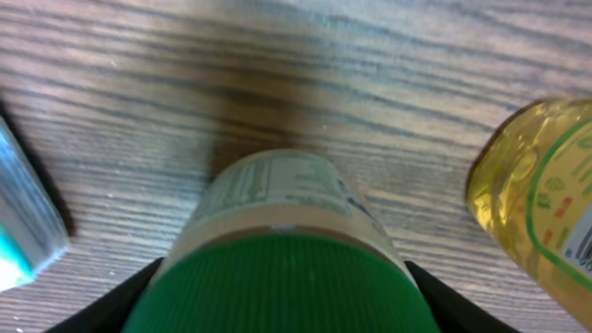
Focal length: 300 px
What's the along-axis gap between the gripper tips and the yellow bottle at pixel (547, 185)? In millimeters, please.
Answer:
7 mm
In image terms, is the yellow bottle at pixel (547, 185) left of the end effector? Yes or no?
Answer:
no
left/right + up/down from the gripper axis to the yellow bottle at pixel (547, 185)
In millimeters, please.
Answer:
76 mm to the right, 29 mm up
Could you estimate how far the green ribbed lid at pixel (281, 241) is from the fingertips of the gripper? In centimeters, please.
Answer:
3.9 cm
